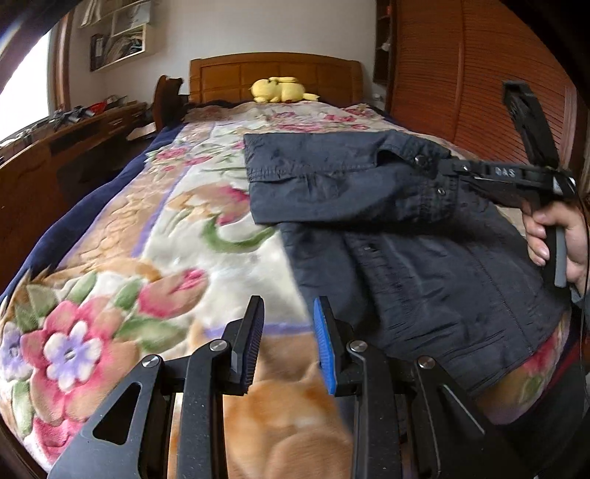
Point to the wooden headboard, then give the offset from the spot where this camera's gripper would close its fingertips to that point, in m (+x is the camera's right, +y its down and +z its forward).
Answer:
(273, 70), offset (-0.125, -1.426, 1.240)

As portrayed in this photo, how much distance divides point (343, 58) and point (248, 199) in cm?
193.1

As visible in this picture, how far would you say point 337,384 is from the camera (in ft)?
0.21

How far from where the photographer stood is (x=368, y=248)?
25.9 cm

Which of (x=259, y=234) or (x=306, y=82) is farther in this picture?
(x=306, y=82)

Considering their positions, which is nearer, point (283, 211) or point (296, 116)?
point (283, 211)

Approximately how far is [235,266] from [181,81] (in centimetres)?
151.8

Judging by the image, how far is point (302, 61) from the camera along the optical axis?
136.8 centimetres

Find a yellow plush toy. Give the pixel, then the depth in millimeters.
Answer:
(280, 90), 1287 millimeters

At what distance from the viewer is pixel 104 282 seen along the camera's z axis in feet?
0.71

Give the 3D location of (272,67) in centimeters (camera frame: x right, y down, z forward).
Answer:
(-13.1, -142.0, 135.7)

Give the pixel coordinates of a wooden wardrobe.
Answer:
(461, 74)

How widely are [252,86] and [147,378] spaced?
171.0 cm

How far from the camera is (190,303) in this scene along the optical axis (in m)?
0.20

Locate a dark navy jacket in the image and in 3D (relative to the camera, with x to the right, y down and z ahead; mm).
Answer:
(406, 258), at (134, 11, 238)

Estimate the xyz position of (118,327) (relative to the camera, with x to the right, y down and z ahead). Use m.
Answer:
(-0.169, 0.077, 0.169)

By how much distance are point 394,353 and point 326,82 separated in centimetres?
199.0

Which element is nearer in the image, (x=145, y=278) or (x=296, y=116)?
(x=145, y=278)

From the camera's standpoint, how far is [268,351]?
0.545 ft

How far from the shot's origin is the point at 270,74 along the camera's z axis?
138.6 centimetres

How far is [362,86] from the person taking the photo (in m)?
1.55
